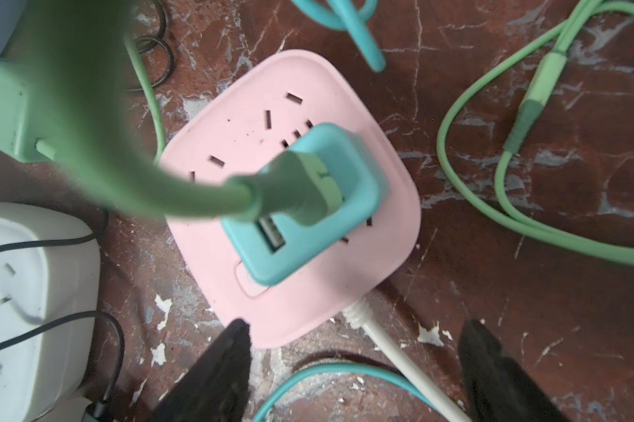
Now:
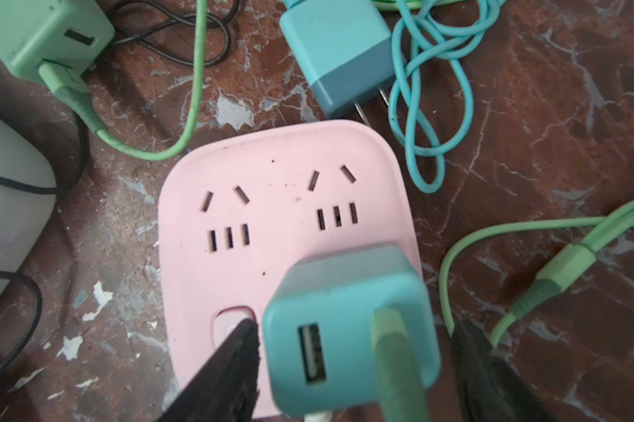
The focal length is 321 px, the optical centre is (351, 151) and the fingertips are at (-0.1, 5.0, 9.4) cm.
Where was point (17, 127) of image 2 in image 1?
[51, 206]
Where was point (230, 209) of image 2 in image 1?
[213, 178]
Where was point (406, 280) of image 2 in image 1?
[322, 133]
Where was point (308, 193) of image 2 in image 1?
[268, 131]
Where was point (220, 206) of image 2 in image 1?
[204, 180]
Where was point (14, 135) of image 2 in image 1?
[48, 211]
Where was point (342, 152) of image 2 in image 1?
[281, 82]
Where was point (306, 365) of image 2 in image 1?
[269, 243]
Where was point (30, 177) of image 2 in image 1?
[66, 233]
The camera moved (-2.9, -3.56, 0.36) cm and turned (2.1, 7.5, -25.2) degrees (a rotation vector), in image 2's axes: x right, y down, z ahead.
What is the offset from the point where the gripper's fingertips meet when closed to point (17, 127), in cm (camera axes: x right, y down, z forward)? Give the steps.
Match in image 1: (51, 206)
Lens distortion: small, but non-square pixels can throw off triangulation
Depth ≈ 16.1 cm
Right of the camera = (x - centre x) * depth / focal length = (17 - 351) * 16.1 / 321 = -16.8 cm
Down from the camera = (y - centre y) * depth / focal length = (127 - 151) * 16.1 / 321 = -1.2 cm
From the fingertips = (right, down, depth) - fingertips = (-16.8, -1.2, 16.1) - (-0.1, 5.0, 9.4) = (-16.7, -6.2, 6.7) cm
Is that point where the fingertips would close? no
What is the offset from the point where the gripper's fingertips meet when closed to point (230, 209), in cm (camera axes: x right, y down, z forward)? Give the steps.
Match in image 1: (213, 178)
Lens distortion: small
Corrected for the turn = (213, 178) rotated by (-2.1, -7.5, 25.2) degrees = (160, 117)
Disparity in y = 117 - 209 = -92 px
Pixels from centre = 117 - 151 = -34 px
Depth = (focal length * move down - pixels from centre * move ahead) / disparity = (321 * (-3.56) - (-34) * 0.36) / (-92) = (-1142.76 - (-12.24)) / (-92) = -1130.52 / (-92) = 12.3 cm
Right of the camera = (x - centre x) * depth / focal length = (230 - 351) * 12.3 / 321 = -4.6 cm
Down from the camera = (y - centre y) * depth / focal length = (209 - 151) * 12.3 / 321 = 2.2 cm
From the fingertips = (right, down, depth) - fingertips = (-4.6, 2.2, 12.3) - (-0.1, 5.0, 9.4) = (-4.5, -2.8, 2.9) cm
Is that point where the fingertips would close? no
